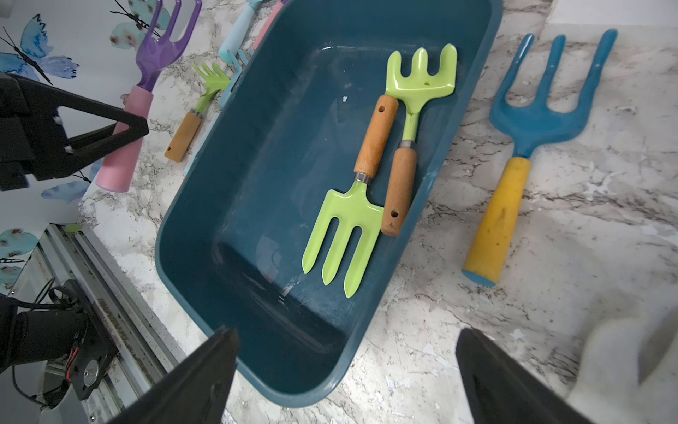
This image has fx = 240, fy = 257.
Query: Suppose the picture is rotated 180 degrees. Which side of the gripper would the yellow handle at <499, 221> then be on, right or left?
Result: left
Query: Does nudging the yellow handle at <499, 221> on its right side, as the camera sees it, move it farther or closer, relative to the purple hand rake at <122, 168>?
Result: closer
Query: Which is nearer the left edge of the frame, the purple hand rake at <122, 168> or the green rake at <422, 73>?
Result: the purple hand rake
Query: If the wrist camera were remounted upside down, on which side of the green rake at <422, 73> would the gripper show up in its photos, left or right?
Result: right
